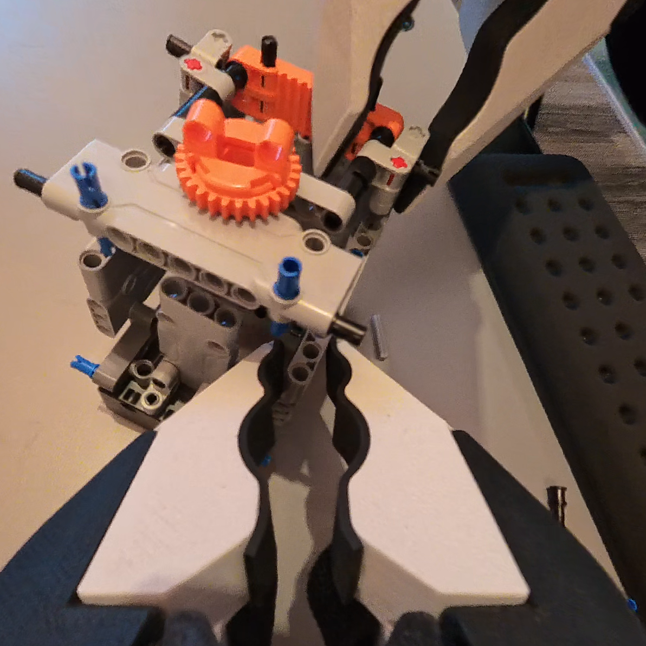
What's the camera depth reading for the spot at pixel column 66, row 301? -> That's 19.2 centimeters.
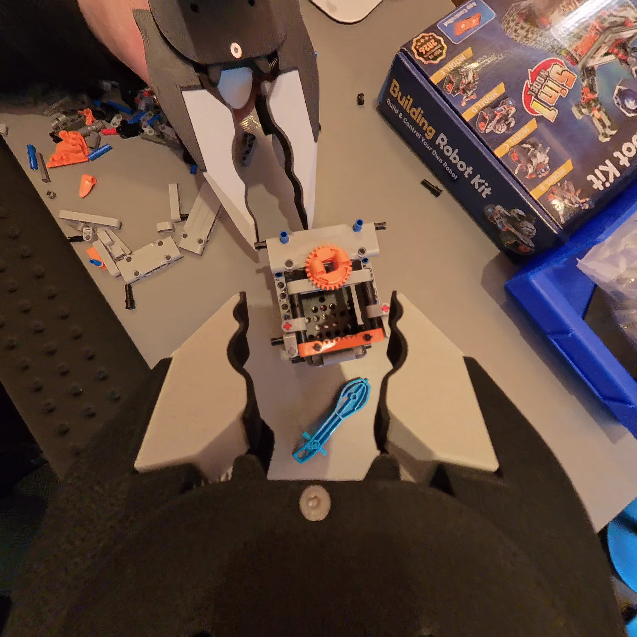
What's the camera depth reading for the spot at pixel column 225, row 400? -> That's 7.3 centimeters.
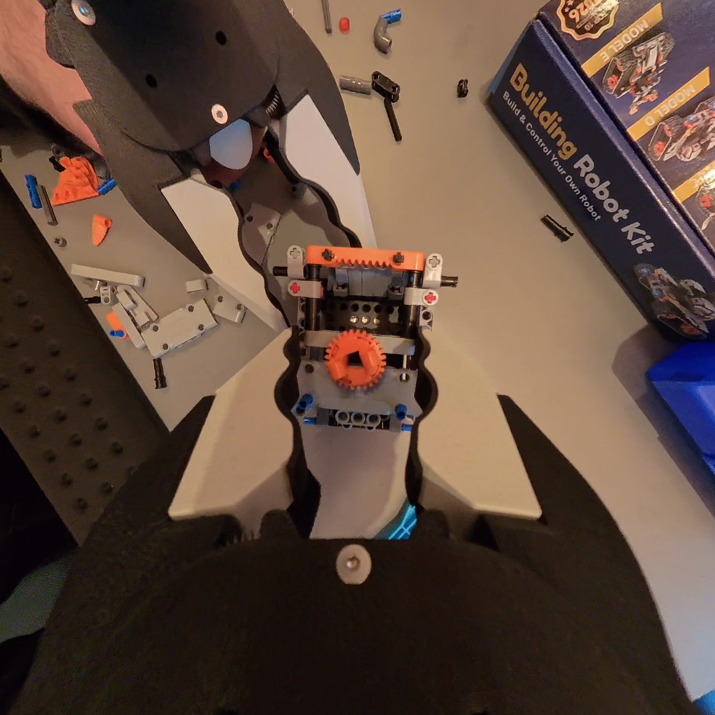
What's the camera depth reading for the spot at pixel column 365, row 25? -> That's 22.4 centimeters.
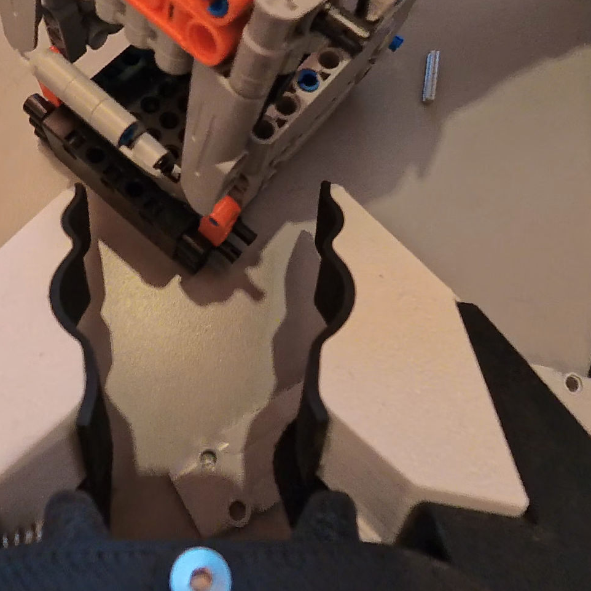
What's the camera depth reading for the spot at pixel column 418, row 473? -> That's 7.0 centimeters.
